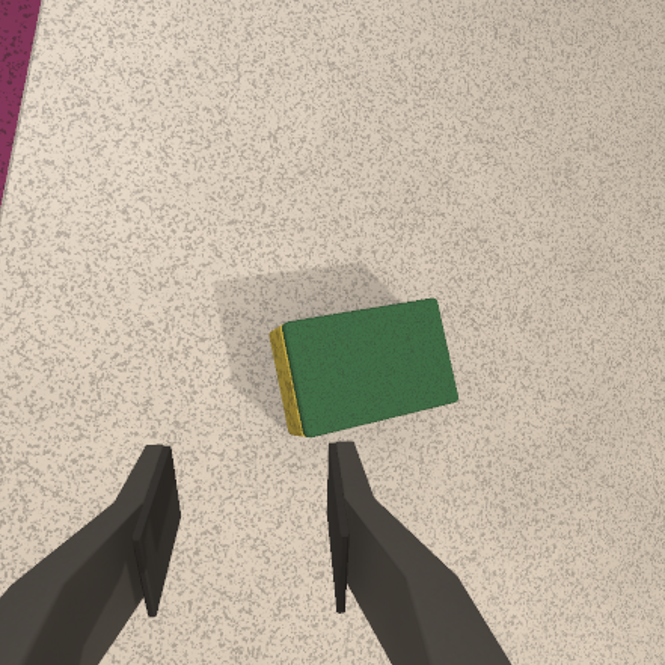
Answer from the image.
[request] Along the approach axis only, how far from the fingertips to the point at (x=329, y=430), in cm?
[reply] 11.4 centimetres
[request] Along the approach axis only, how far from the fingertips to the sponge at (x=362, y=367), in cm?
[reply] 13.7 centimetres
[request] Along the approach axis only, how far from the fingertips to the point at (x=341, y=150), in cm?
[reply] 24.2 centimetres
[request] Along the approach axis only, how far from the fingertips to the point at (x=459, y=246), in cm?
[reply] 23.2 centimetres
